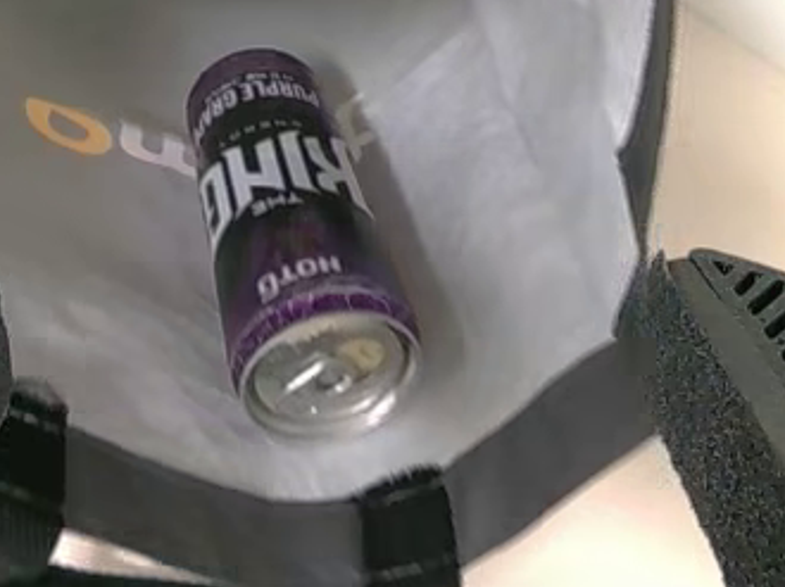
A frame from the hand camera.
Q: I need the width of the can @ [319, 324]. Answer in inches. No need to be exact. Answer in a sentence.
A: The physical width of the can @ [319, 324] comes out to 2 in.
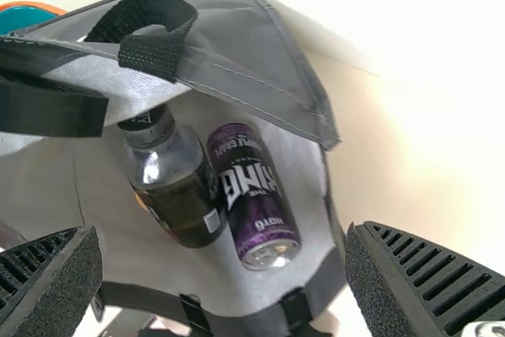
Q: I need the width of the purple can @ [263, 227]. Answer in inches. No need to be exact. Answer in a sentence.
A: The physical width of the purple can @ [263, 227] comes out to 2 in.
